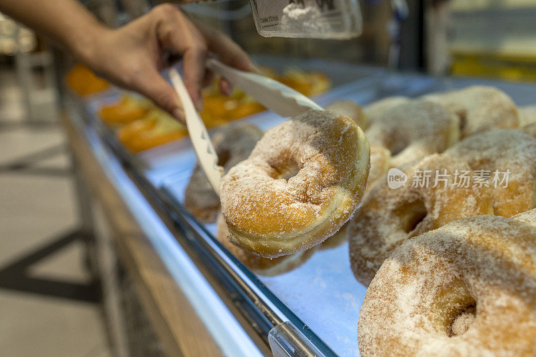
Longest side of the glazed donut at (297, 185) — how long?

84 millimeters

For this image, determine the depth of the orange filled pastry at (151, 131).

687 millimeters

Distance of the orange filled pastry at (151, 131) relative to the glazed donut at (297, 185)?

443 millimeters

